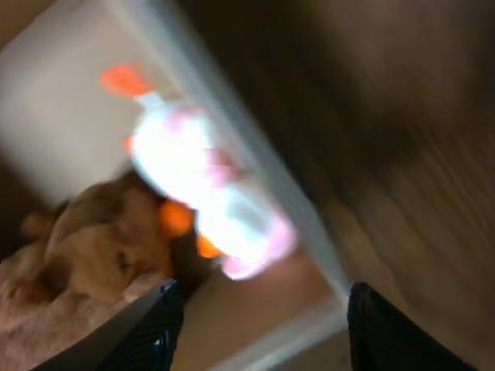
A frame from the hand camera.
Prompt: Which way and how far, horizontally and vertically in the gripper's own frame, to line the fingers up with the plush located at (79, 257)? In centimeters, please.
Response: left by 8.6 and down by 2.5

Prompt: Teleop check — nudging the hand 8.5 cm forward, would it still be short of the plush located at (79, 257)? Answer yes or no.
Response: No

